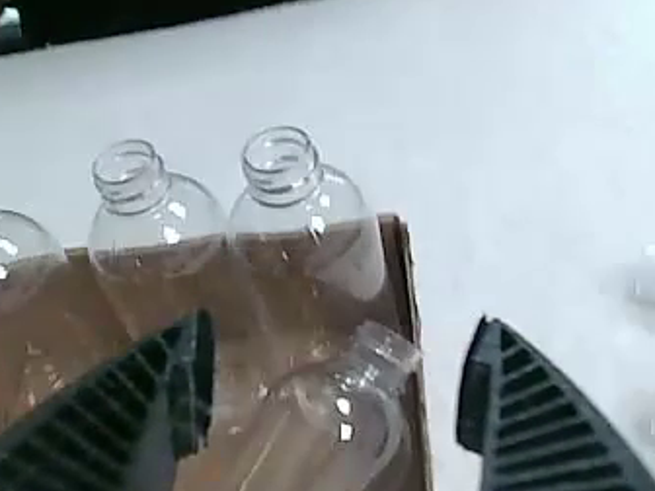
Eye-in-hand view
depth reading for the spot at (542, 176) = 37 centimeters
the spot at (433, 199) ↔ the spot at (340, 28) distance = 16 centimeters
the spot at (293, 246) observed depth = 26 centimeters
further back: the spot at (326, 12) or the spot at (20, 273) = the spot at (326, 12)
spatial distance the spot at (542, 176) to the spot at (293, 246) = 16 centimeters
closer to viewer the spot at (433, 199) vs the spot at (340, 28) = the spot at (433, 199)
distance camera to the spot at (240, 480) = 30 centimeters
